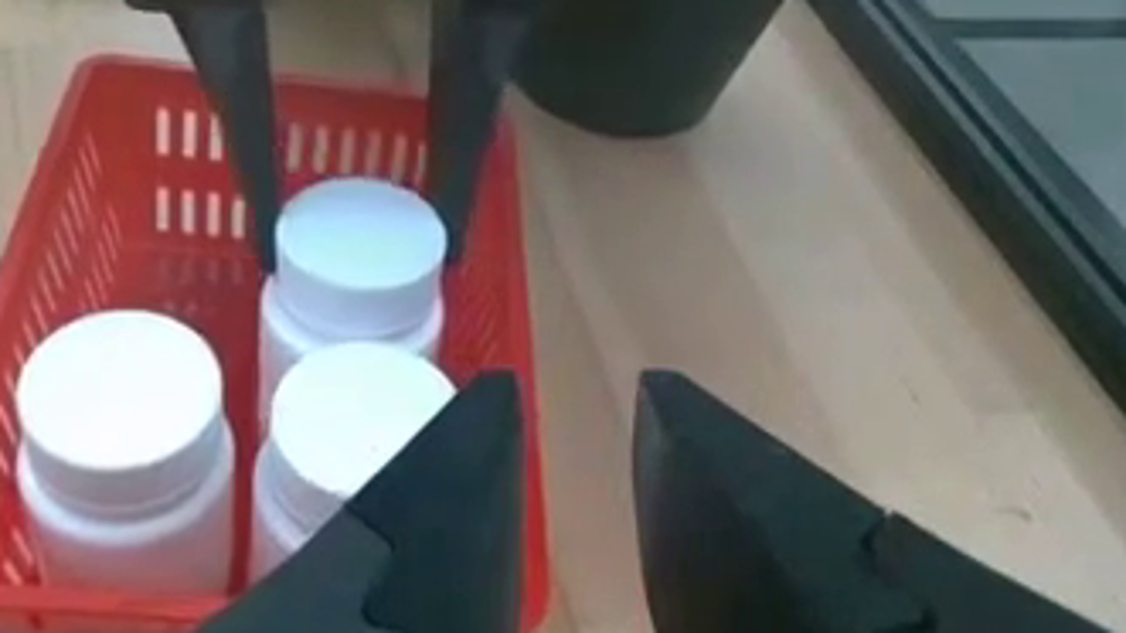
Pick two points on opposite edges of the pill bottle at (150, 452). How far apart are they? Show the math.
Real size ≈ 3.7 cm
Edge pixels: (18, 452), (233, 452)
Size in pixels = 233 − 18 = 215 px
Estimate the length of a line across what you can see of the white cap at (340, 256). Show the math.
Real size ≈ 3.3 cm
Edge pixels: (277, 256), (440, 256)
Size in pixels = 440 − 277 = 163 px
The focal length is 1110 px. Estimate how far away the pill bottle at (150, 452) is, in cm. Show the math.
Depth = focal length × real size ÷ size in pixels = 1110 × 3.7 ÷ 215 = 19.1 cm
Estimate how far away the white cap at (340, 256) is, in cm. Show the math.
Depth = focal length × real size ÷ size in pixels = 1110 × 3.3 ÷ 163 = 22.5 cm
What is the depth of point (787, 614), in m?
0.071
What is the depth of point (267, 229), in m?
0.235
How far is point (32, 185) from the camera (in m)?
0.249
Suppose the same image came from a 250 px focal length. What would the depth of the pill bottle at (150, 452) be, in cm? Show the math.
Depth = focal length × real size ÷ size in pixels = 250 × 3.7 ÷ 215 = 4.3 cm
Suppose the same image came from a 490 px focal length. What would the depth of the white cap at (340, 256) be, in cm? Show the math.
Depth = focal length × real size ÷ size in pixels = 490 × 3.3 ÷ 163 = 9.9 cm
